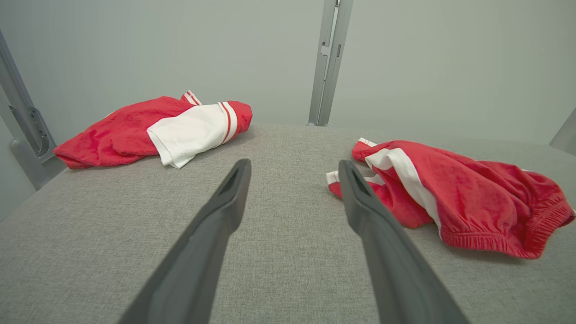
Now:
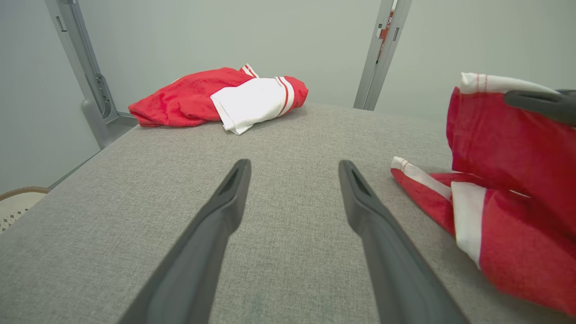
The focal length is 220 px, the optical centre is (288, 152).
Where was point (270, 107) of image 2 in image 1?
[212, 135]
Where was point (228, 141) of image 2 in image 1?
[167, 177]
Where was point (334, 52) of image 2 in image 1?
[282, 70]
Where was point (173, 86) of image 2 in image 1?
[106, 121]
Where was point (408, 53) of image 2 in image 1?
[351, 68]
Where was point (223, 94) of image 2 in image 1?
[160, 126]
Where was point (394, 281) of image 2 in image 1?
on the gripper
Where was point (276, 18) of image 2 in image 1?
[221, 40]
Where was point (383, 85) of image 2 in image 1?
[332, 98]
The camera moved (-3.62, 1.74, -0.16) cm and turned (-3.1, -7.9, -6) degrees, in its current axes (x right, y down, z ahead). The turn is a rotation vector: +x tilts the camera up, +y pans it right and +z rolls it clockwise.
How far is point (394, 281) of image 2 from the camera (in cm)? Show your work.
In image 1: it moves with the camera, so can't triangulate
Depth by eye ≈ 5.5 cm
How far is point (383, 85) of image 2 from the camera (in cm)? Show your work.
In image 1: (332, 98)
Lens distortion: small
Corrected for the turn = (332, 98) rotated by (3.1, 7.9, 6) degrees = (372, 90)
Shift in x = 372 − 383 = -11 px
Pixels from centre = 372 − 288 = 84 px
Depth = (focal length × move right − pixels from centre × move ahead) / shift = (220 × (-3.62) − 84 × (-0.16)) / (-11) = (-796.4 − (-13.44)) / (-11) = -782.96 / (-11) = 71.2 cm
